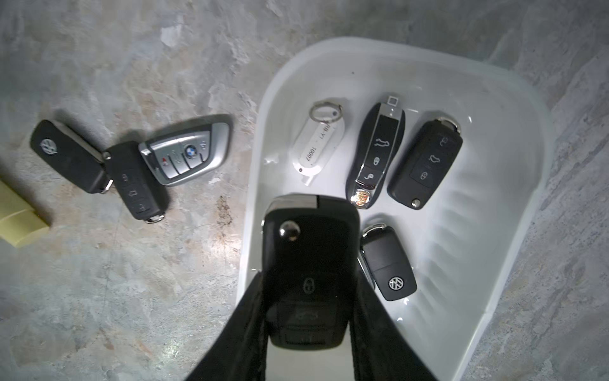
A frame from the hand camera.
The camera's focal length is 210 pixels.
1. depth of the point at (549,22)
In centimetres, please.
17.3 centimetres.
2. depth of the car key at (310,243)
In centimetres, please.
7.9 centimetres.
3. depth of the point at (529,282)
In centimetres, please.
20.3 centimetres.
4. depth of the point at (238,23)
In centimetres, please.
17.9 centimetres.
